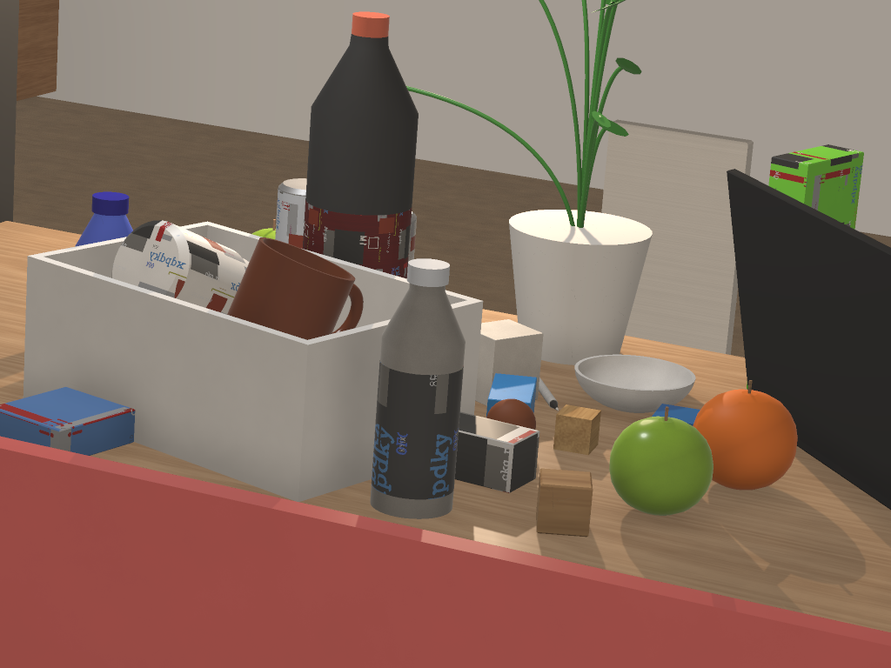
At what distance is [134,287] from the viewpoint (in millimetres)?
2005

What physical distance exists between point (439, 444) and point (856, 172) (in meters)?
0.56

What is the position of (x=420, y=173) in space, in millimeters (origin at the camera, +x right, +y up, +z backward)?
(-66, 425, -6978)

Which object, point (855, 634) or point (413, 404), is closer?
point (855, 634)

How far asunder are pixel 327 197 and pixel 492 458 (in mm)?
291

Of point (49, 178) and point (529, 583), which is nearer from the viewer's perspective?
point (529, 583)

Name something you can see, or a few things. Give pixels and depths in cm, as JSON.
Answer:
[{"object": "box", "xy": [495, 453], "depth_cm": 197.5}, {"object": "mug", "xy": [295, 291], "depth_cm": 196.8}]

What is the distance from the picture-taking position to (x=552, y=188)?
6.92m

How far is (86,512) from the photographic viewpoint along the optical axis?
167.1cm

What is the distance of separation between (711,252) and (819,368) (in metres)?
3.27

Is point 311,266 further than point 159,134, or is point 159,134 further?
point 159,134

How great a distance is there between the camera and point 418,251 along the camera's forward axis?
6.17 metres

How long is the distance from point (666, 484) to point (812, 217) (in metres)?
0.25

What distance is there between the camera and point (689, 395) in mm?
2253

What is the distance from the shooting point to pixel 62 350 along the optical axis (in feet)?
6.77

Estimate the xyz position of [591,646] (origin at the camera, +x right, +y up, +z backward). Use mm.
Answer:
(86, -184, -1550)

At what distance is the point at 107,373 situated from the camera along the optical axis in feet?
6.67

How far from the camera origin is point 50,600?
5.571 ft
